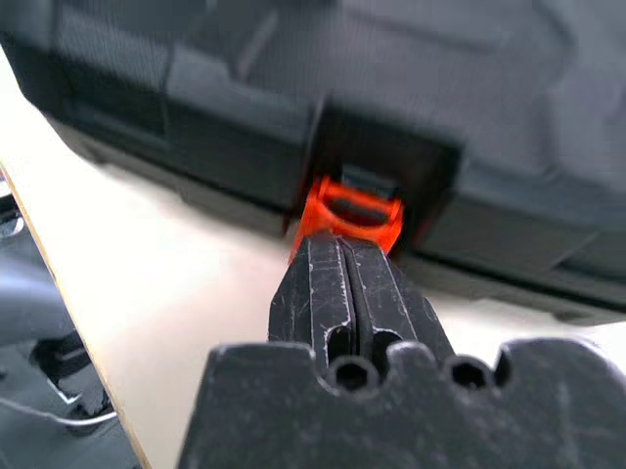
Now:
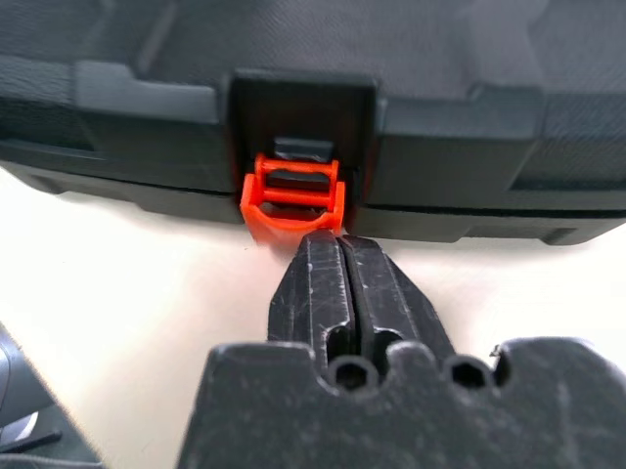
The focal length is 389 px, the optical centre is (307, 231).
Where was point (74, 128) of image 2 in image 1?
[152, 112]
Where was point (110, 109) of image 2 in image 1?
[199, 105]
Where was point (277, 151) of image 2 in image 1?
[343, 179]
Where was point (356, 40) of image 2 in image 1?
[444, 95]
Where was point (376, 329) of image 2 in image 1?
on the gripper
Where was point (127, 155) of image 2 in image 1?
[196, 150]
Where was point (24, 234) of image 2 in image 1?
[59, 198]
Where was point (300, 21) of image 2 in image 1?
[394, 63]
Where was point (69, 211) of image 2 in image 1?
[108, 185]
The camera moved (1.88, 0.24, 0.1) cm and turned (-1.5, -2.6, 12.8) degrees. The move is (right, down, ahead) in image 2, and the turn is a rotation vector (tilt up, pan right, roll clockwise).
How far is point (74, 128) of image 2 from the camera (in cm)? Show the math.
In image 1: (152, 112)
Lens distortion: small
Without the rotation = (152, 112) rotated by (1.5, 2.6, -12.8) degrees = (148, 138)
Disparity in x = 148 - 74 = 74 px
Pixels from centre = 148 - 307 = -159 px
Depth = (focal length * move right - pixels from centre * move ahead) / disparity = (389 * 1.88 - (-159) * 0.1) / 74 = (731.32 - (-15.9)) / 74 = 747.22 / 74 = 10.1 cm
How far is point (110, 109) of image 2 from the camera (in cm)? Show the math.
In image 1: (199, 105)
Lens distortion: small
Without the rotation = (199, 105) rotated by (1.5, 2.6, -12.8) degrees = (191, 121)
Disparity in x = 191 - 110 = 81 px
Pixels from centre = 191 - 307 = -116 px
Depth = (focal length * move right - pixels from centre * move ahead) / disparity = (389 * 1.88 - (-116) * 0.1) / 81 = (731.32 - (-11.6)) / 81 = 742.92 / 81 = 9.2 cm
